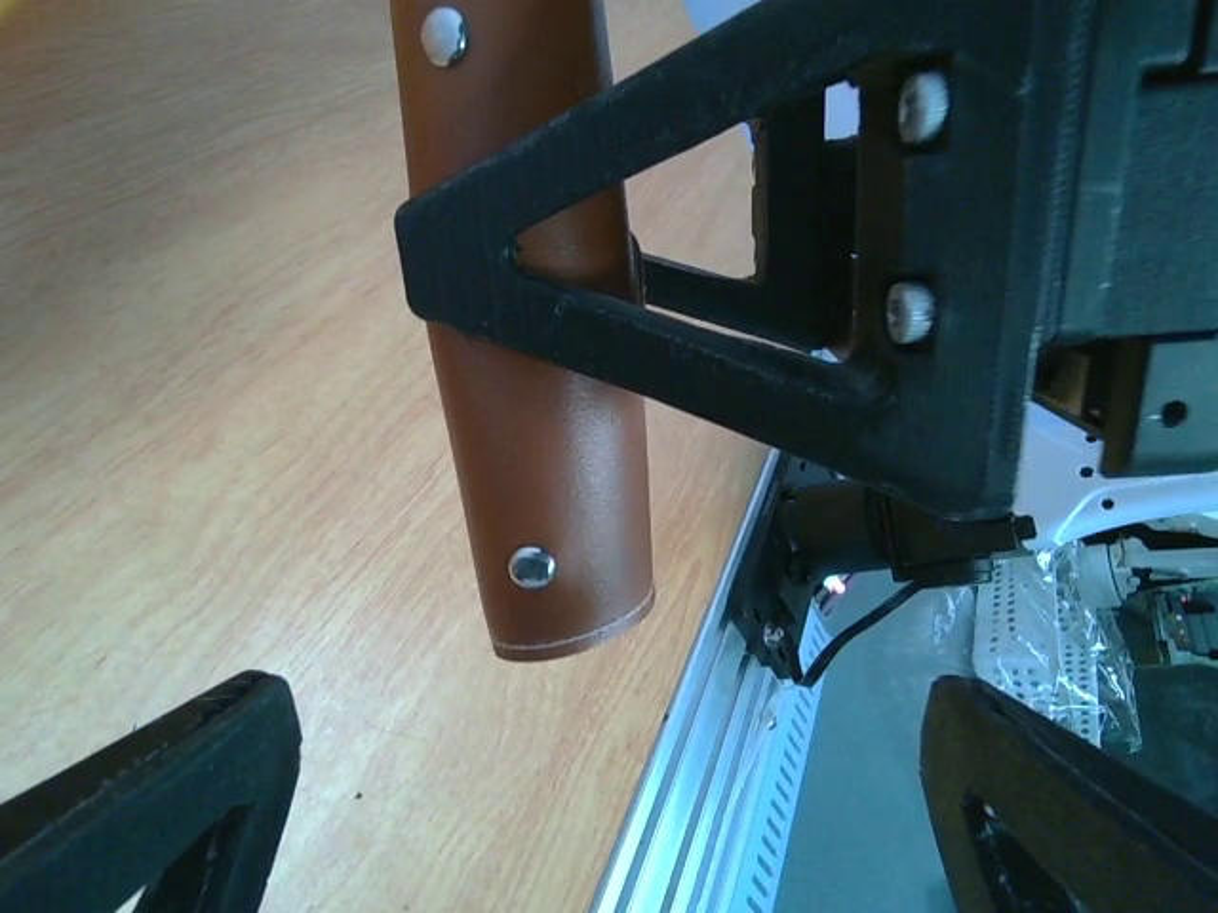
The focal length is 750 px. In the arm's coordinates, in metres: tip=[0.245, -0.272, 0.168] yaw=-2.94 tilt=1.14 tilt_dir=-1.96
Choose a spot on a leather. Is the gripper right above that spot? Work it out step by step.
Leather: pixel (547, 442)
Going straight down, the gripper lands at: (123, 730)
Gap right in the image ≈ -0.008 m (measured in the arm's xy plane; from this camera angle, the point appears right of the landing spot)
Gap up in the image ≈ 0.037 m
Image right, in the arm's axes = (cos(yaw), sin(yaw)) = (cos(-2.94), sin(-2.94)) = (-0.980, -0.200)
Image up, in the arm's axes = (-sin(yaw), cos(yaw)) = (0.200, -0.980)
Move = gap right × image right + gap up × image up = -0.008 × (-0.980, -0.200) + 0.037 × (0.200, -0.980) = (0.015, -0.035) m
Goal = tip + move = (0.245, -0.272) + (0.015, -0.035) = (0.260, -0.307) m
Length of the move = √(0.015² + (-0.035)²) = 0.038 m
Lined up (within 0.02 m)? 0.038 ≥ 0.02, so no
